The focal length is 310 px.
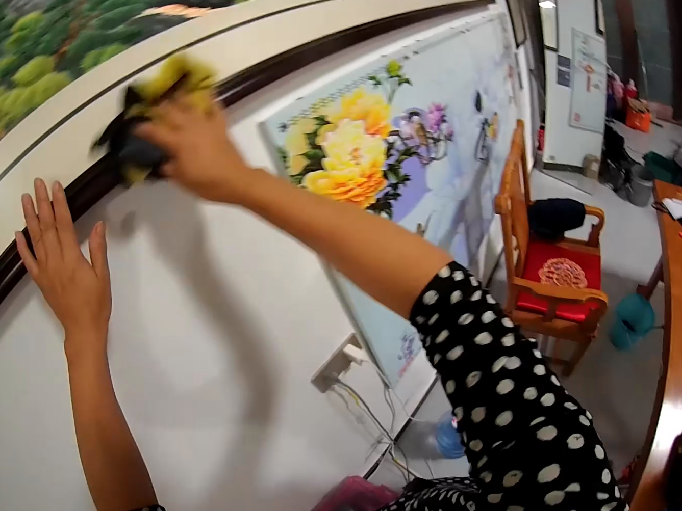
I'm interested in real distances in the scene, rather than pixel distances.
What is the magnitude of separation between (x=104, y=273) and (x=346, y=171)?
1.566ft

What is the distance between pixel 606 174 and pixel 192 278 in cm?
307.3

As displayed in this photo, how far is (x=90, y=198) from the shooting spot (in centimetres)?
26.3

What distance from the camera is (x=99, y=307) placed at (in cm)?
24.6

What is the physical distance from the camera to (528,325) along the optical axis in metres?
1.230

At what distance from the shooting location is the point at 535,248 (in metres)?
1.348

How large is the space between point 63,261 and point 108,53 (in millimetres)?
254

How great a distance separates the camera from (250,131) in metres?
0.459

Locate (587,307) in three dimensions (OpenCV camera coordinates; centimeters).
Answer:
(95.7, 22.1, 92.4)

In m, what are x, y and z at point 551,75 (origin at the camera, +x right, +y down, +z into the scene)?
(1.906, -1.536, 1.954)

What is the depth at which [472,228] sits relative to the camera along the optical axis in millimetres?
1324

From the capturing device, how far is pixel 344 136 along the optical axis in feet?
1.919

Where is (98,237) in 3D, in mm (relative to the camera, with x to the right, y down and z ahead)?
(-247, -13, 249)

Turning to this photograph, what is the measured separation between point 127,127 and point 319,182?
1.191 feet

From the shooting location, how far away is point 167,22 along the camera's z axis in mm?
278

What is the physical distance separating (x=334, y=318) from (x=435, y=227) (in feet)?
1.576

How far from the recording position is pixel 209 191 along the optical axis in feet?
0.955
